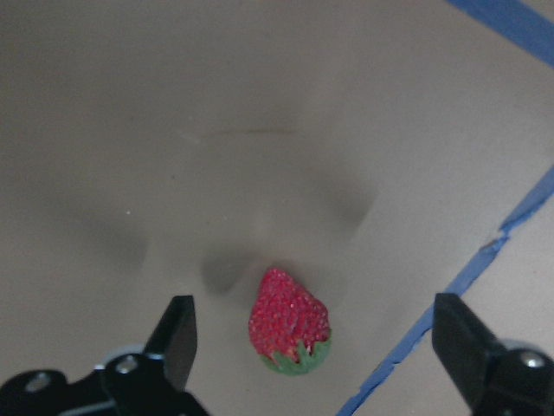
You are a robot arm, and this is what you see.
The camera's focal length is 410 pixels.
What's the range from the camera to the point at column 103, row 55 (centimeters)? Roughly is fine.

11

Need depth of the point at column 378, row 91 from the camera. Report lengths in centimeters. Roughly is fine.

13

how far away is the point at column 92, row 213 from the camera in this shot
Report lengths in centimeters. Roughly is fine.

14

